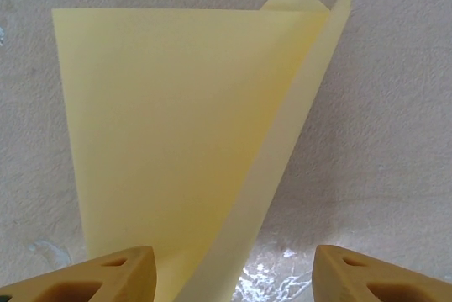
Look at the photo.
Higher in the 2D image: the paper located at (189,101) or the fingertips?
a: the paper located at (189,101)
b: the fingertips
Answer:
a: the paper located at (189,101)
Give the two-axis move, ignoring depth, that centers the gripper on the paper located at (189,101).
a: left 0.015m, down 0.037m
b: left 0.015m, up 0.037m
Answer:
b: left 0.015m, up 0.037m
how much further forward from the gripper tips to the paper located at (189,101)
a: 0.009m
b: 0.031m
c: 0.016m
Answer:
b: 0.031m
